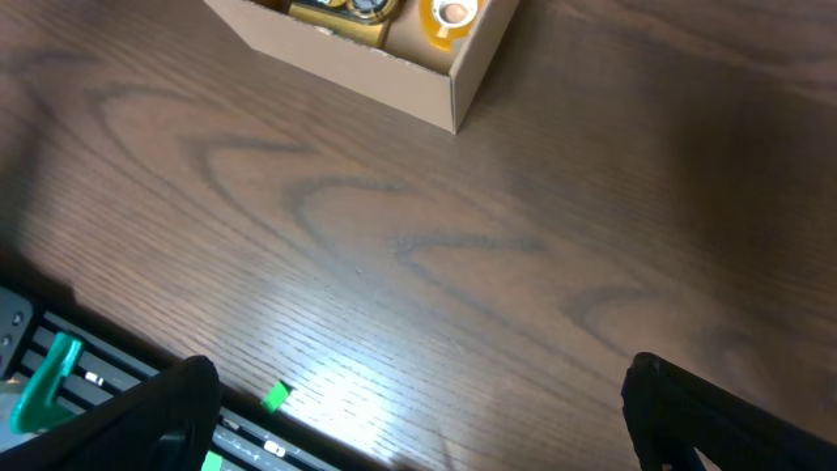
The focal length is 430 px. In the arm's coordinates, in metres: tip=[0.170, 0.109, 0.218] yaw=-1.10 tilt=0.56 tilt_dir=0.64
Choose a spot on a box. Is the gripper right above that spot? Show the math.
Box: at (432, 93)
Spot straight below the gripper: (448, 316)
Error right in the picture ≈ -0.007 m
Error up in the picture ≈ 0.144 m
Picture right, in the arm's axes = (cos(yaw), sin(yaw)) = (cos(-1.10), sin(-1.10)) = (0.454, -0.891)
Picture up, in the arm's axes = (-sin(yaw), cos(yaw)) = (0.891, 0.454)
Move = error right × picture right + error up × picture up = -0.007 × (0.454, -0.891) + 0.144 × (0.891, 0.454) = (0.125, 0.072) m
New position = tip + move = (0.170, 0.109) + (0.125, 0.072) = (0.295, 0.181) m
Length of the move = √(0.125² + 0.072²) = 0.144 m
Lined up (within 0.02 m)? 0.144 ≥ 0.02, so no
